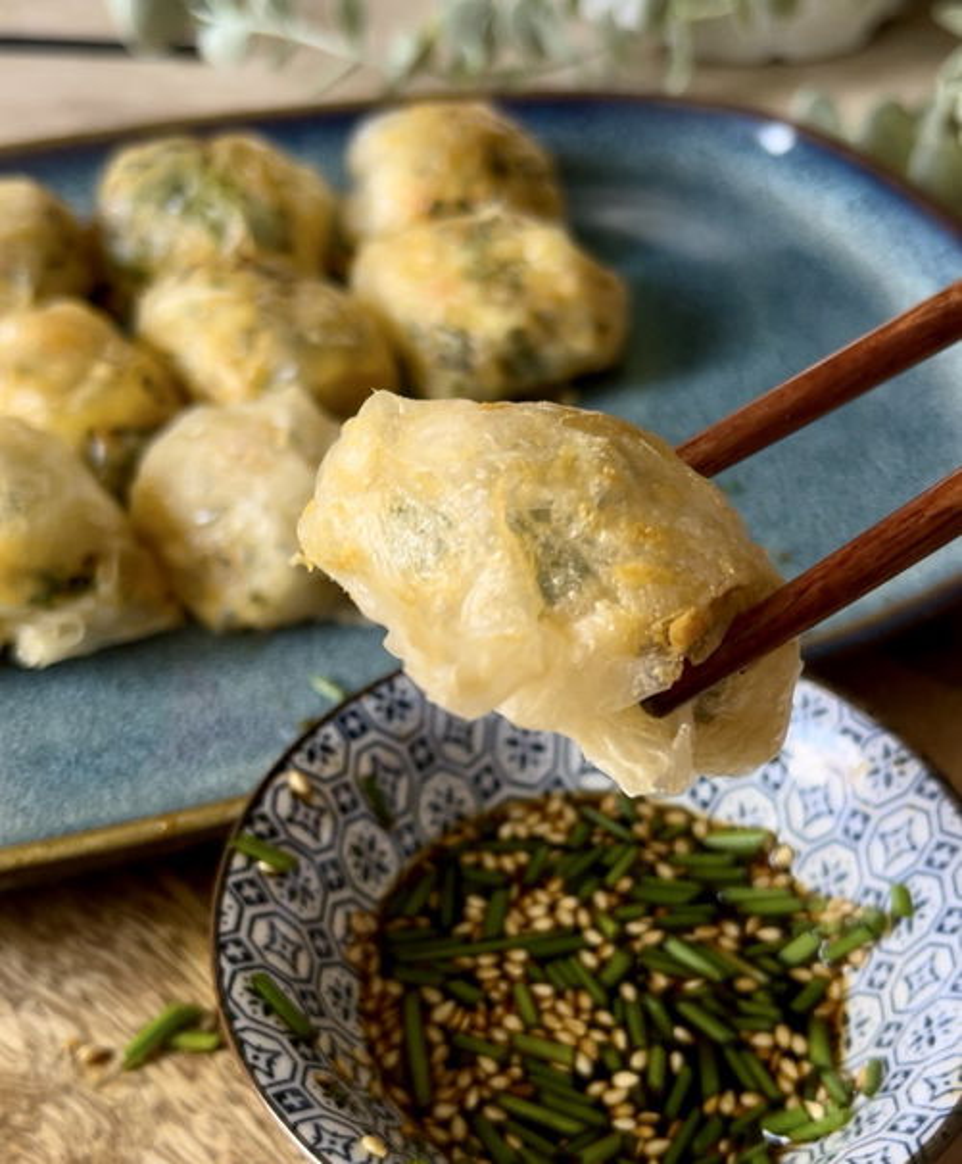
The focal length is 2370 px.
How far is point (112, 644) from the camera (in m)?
0.39
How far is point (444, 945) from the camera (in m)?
0.33
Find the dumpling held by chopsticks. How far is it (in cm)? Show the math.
Location: (552, 577)
Opposite edges: (336, 446), (786, 723)
Apparent size = √((786 − 336)² + (723 − 446)²) = 528 px
True size ≈ 6.2 cm
Depth = focal length × true size / apparent size = 2370 × 6.2 / 528 = 27.8 cm
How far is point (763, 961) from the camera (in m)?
0.33
